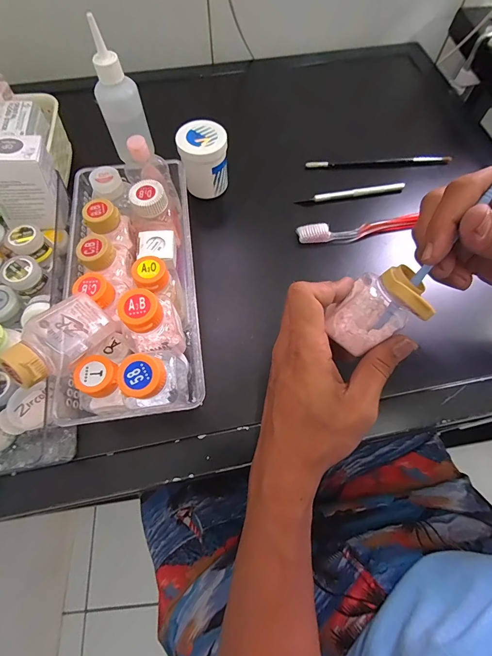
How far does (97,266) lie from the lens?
0.292 m

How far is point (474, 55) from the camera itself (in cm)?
47.1

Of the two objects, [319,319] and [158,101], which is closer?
[319,319]

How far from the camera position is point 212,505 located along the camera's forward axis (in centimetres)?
42.6

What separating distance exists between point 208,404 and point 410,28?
0.732 m

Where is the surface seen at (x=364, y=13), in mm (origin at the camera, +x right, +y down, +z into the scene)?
(188, -499, 522)

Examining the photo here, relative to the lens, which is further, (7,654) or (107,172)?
(7,654)

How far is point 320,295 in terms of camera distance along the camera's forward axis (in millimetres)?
233

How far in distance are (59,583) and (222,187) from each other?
35.64 inches

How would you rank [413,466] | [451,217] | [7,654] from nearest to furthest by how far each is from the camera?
[451,217], [413,466], [7,654]

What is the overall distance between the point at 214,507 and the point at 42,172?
1.376 feet

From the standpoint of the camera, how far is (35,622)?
66.3 centimetres

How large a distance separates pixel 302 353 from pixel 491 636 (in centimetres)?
22.6

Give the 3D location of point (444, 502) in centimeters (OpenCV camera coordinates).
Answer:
(22.4, 19.8, 37.2)

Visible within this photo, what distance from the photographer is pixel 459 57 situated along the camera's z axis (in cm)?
50.0

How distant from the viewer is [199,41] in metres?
0.518

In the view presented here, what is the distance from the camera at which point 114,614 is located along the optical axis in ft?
2.601

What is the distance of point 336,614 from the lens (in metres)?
0.296

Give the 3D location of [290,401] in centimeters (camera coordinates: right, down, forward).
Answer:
(3.2, 5.2, 23.4)

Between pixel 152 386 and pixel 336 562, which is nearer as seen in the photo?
pixel 152 386

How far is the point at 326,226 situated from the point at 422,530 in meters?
0.356

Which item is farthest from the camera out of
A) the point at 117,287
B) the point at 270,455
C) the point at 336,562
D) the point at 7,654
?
the point at 7,654

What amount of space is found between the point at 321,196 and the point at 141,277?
0.252m
